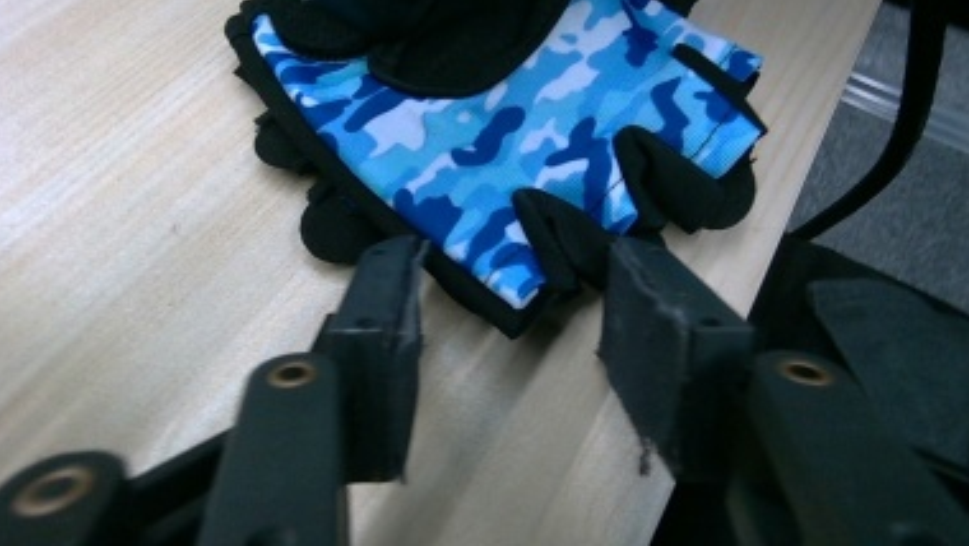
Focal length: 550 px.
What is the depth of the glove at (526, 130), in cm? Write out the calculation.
Actual span ≈ 10.1 cm
Endpoints: (327, 180), (755, 74)
Span in pixels = √((755 − 327)² + (180 − 74)²) = 441 px
Distance from the camera = focal length × actual span ÷ span in pixels = 550 × 10.1 ÷ 441 = 12.6 cm
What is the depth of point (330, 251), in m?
0.115
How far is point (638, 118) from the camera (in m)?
0.122
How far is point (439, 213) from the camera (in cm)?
11.0
